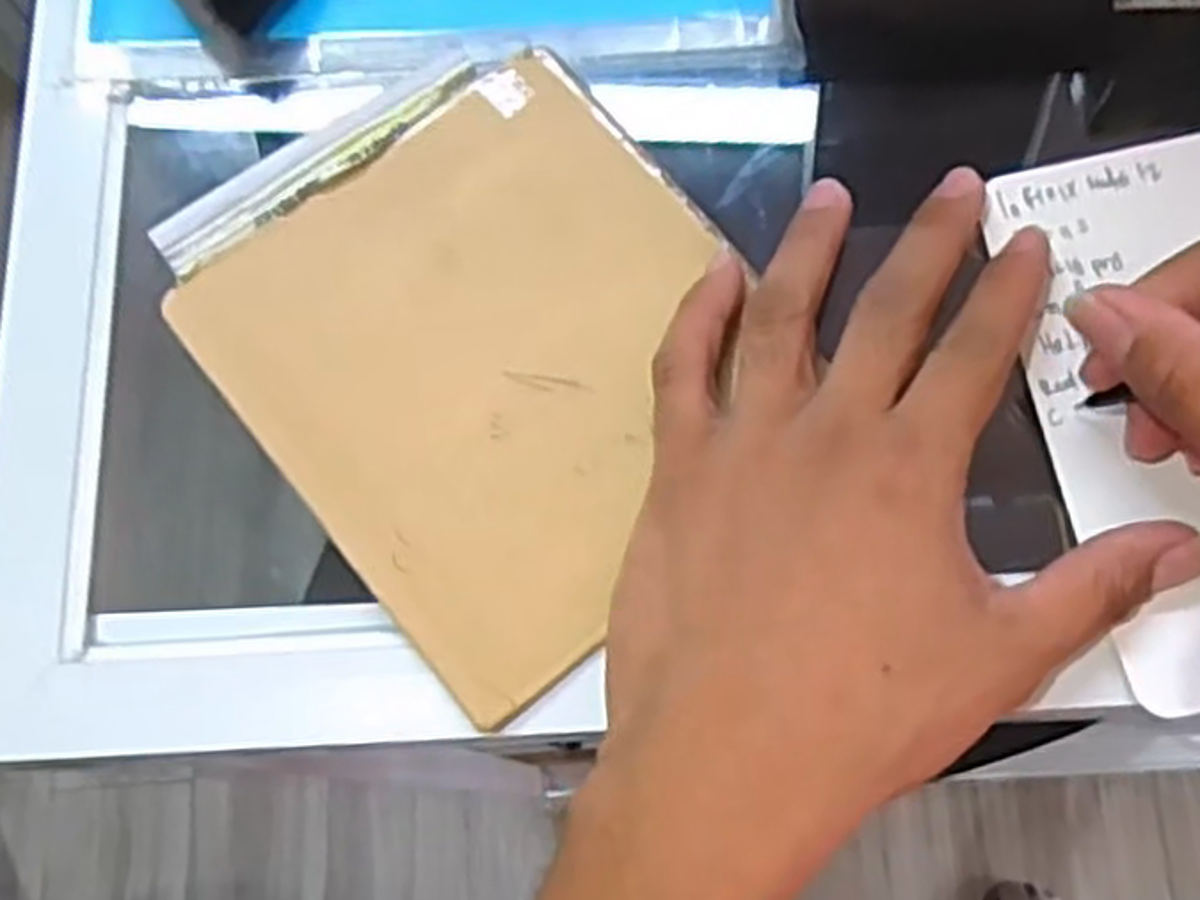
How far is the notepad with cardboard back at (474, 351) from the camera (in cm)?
34.1
